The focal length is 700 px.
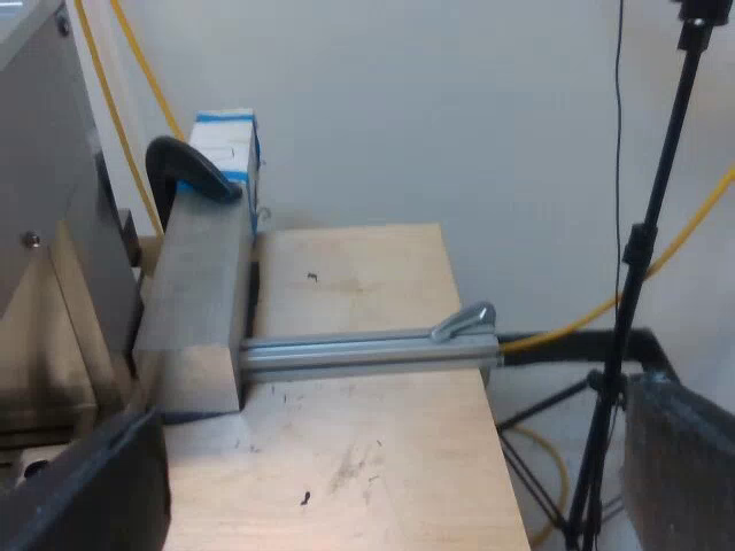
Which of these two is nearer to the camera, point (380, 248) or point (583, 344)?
point (380, 248)

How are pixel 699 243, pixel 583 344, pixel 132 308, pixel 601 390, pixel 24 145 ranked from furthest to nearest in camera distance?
pixel 583 344 → pixel 699 243 → pixel 601 390 → pixel 132 308 → pixel 24 145

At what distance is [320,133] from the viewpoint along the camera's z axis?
4.261 feet

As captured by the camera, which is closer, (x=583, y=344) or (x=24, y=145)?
(x=24, y=145)

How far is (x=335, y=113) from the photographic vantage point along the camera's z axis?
4.190 ft

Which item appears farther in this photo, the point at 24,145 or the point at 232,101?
the point at 232,101

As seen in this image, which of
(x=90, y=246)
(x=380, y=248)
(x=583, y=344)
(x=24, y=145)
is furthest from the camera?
(x=583, y=344)

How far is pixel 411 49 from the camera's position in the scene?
122.6 cm

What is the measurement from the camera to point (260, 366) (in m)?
0.64

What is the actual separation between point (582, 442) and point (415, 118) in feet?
2.74

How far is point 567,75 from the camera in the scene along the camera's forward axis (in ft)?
4.19

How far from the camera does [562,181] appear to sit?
1402 mm

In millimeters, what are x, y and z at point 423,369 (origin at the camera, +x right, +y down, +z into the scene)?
(43, 76, 660)

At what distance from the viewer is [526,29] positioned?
1.23 meters

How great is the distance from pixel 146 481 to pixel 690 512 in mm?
72

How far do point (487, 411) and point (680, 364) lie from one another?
1119mm

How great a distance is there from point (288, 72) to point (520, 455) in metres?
0.96

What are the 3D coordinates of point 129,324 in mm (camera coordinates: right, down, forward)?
(-210, 31, 595)

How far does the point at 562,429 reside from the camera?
1.64 meters

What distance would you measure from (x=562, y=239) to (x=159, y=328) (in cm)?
107.4

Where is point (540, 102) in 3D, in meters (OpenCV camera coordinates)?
(0.300, -0.343, 1.301)

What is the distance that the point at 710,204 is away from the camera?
907mm

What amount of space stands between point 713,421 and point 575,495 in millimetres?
1240
